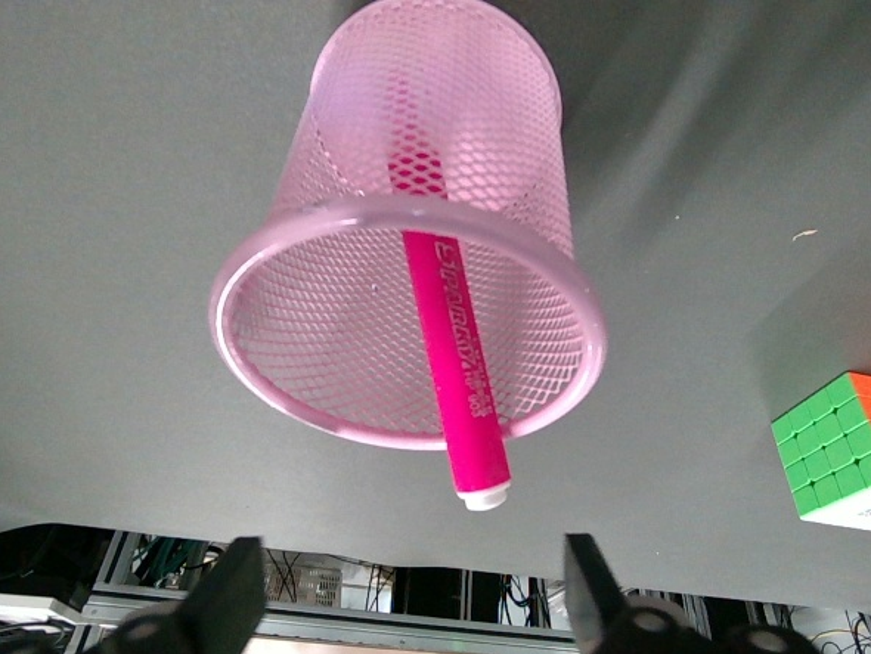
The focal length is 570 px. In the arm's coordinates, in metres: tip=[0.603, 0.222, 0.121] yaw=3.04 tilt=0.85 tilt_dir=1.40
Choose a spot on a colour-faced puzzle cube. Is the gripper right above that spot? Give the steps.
Colour-faced puzzle cube: pixel (849, 442)
Spot straight below the gripper: (448, 263)
Error right in the image ≈ 0.202 m
Error up in the image ≈ -0.086 m
Image right, in the arm's axes = (cos(yaw), sin(yaw)) = (cos(3.04), sin(3.04)) = (-0.995, 0.101)
Image up, in the arm's axes = (-sin(yaw), cos(yaw)) = (-0.101, -0.995)
Move = error right × image right + error up × image up = 0.202 × (-0.995, 0.101) + (-0.086) × (-0.101, -0.995) = (-0.192, 0.106) m
Target = tip + move = (0.603, 0.222) + (-0.192, 0.106) = (0.411, 0.328) m
Distance to move = √((-0.192)² + 0.106²) = 0.219 m
Lined up (within 0.02 m)? 0.219 ≥ 0.02, so no
